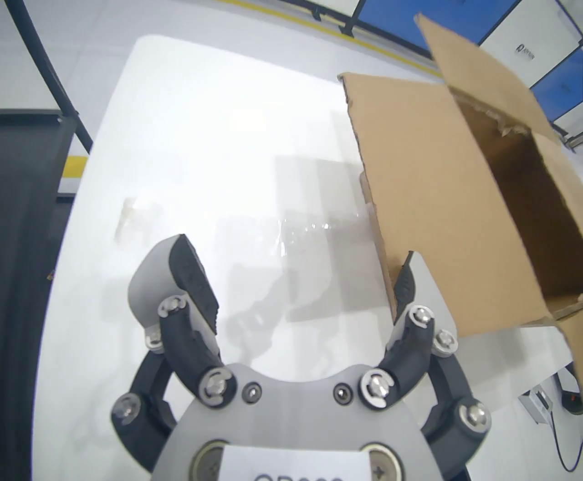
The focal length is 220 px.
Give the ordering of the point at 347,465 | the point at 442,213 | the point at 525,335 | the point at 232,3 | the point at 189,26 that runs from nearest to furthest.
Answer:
1. the point at 347,465
2. the point at 442,213
3. the point at 525,335
4. the point at 189,26
5. the point at 232,3

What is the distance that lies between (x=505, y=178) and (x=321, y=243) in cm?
36.8

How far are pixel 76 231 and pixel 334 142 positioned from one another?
0.358 m

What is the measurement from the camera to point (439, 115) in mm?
193

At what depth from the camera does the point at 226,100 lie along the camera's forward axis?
12.31 inches

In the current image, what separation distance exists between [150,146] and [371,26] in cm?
263.5

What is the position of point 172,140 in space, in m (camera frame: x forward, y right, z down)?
(0.260, -0.153, -0.123)

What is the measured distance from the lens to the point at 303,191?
30.5 centimetres

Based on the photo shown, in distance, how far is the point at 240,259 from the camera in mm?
240

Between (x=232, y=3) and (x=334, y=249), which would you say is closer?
(x=334, y=249)

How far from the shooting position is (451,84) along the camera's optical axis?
21.0 cm

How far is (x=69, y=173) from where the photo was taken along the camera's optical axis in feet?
2.413

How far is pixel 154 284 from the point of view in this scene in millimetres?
79

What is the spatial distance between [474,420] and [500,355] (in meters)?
0.398

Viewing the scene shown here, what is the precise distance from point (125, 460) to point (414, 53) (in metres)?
3.298

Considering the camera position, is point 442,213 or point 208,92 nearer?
point 442,213

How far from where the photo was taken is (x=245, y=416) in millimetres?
54

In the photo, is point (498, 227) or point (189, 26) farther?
point (189, 26)

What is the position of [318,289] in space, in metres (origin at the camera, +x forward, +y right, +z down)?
(0.260, 0.025, 0.058)

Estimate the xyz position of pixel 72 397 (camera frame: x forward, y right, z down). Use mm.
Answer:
(152, -176, 123)

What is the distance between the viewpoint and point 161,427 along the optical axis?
0.061 metres

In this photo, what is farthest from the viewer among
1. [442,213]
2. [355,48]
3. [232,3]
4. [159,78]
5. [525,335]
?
[355,48]

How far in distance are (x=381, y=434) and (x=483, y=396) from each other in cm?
37.2
